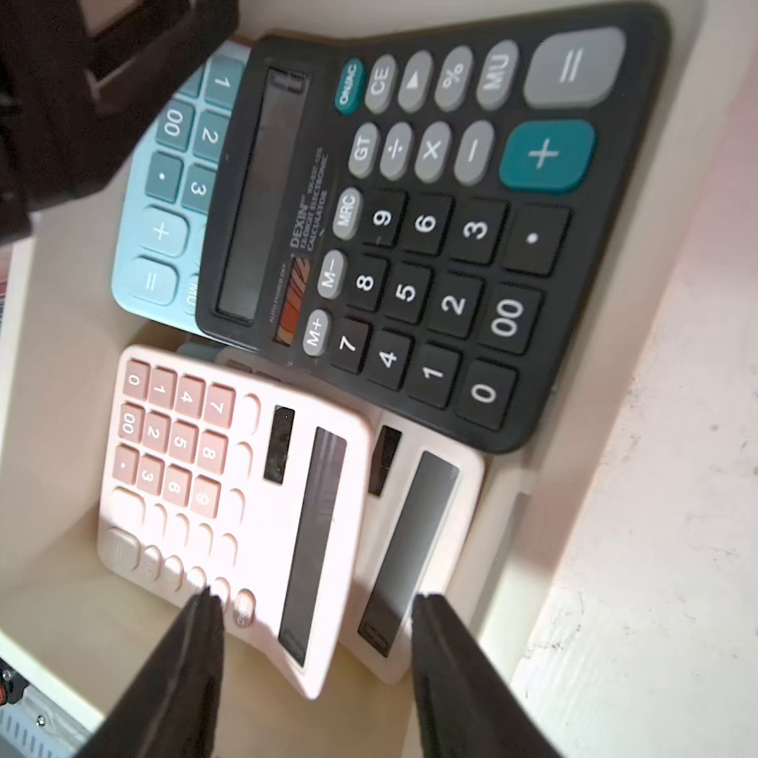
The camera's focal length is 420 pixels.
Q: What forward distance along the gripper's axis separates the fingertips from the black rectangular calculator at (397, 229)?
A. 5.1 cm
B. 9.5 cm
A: B.
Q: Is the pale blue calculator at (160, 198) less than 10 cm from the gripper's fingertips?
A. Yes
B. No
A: B.
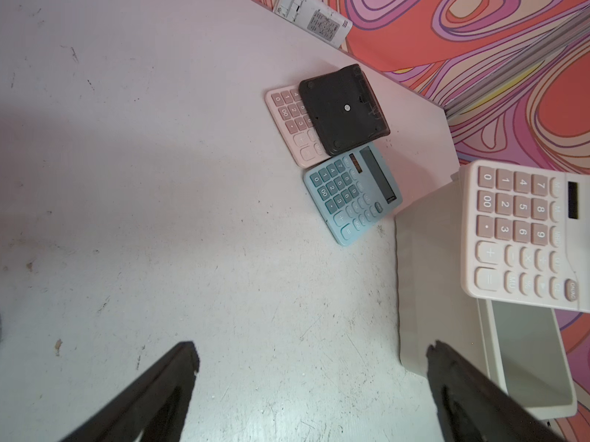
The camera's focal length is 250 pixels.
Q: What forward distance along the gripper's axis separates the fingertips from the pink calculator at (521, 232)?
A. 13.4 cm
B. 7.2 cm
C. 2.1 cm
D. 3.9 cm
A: A.
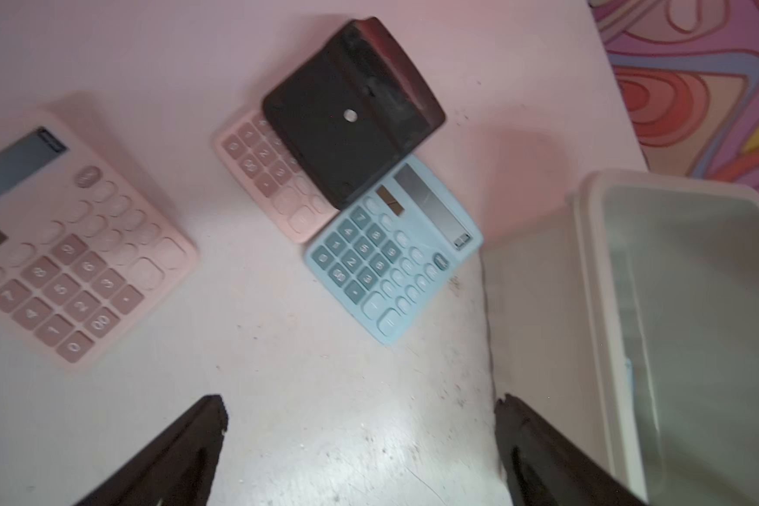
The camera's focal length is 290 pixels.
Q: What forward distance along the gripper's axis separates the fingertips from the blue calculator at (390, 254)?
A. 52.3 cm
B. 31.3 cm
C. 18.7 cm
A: C.
